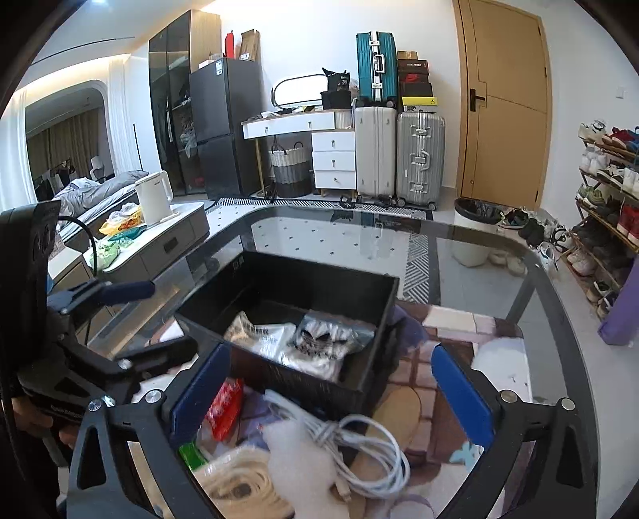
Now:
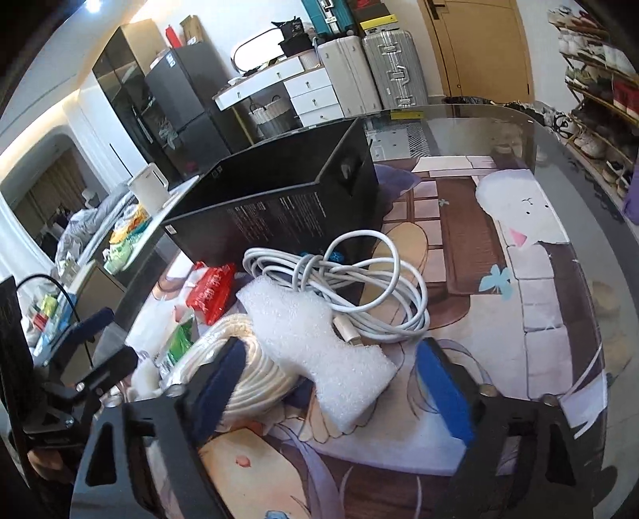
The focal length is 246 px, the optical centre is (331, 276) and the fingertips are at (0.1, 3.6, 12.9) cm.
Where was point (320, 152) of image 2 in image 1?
[346, 293]
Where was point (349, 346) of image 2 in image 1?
[343, 503]
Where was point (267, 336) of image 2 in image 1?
[279, 481]
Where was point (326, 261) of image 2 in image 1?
[340, 429]
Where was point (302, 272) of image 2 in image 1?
[320, 438]
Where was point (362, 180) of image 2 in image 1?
[387, 352]
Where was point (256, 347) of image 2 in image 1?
[271, 483]
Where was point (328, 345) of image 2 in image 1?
[328, 500]
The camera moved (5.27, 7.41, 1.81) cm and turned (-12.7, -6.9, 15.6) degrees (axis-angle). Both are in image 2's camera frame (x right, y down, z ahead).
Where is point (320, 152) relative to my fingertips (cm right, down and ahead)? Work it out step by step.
Same point in image 1: (346, 293)
Lens distortion: too large to triangulate
Depth ≈ 21.6 cm
Right of the camera ≈ -1.1 cm
Down from the camera ≈ -12.0 cm
From the fingertips = (right, down, depth) - fingertips = (-1.1, -12.0, 21.6) - (0.1, 3.6, 12.9) = (-1.2, -15.6, 8.7) cm
Between the fingers? no
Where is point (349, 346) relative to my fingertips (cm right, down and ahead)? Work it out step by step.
Same point in image 1: (343, 503)
Lens distortion: too large to triangulate
Depth ≈ 11.1 cm
Right of the camera = (x - centre x) × depth / focal length = (349 - 331) × 11.1 / 246 = 0.8 cm
Down from the camera = (y - centre y) × depth / focal length = (346 - 276) × 11.1 / 246 = 3.2 cm
From the fingertips = (right, down, depth) - fingertips = (0.8, 3.2, 11.1) - (0.1, 3.6, 12.9) = (0.7, -0.4, -1.8) cm
Between the fingers? yes
